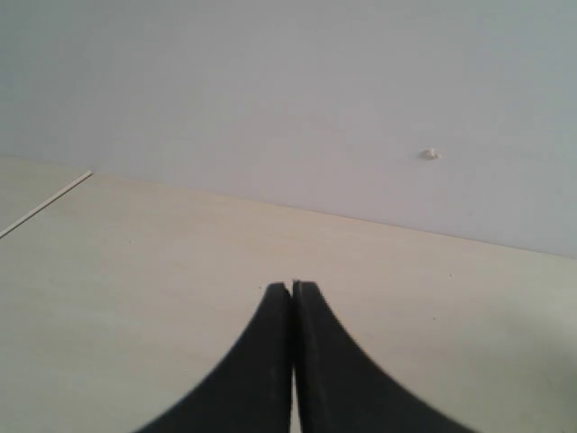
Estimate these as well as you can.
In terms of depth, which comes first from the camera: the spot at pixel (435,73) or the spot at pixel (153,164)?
the spot at pixel (435,73)
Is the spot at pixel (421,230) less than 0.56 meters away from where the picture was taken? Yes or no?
no
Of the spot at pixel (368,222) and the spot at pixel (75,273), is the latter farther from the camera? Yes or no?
no
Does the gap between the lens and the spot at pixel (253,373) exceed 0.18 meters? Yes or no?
no
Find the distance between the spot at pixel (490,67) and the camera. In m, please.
0.569 meters
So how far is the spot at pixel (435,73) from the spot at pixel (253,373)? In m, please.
0.576 meters
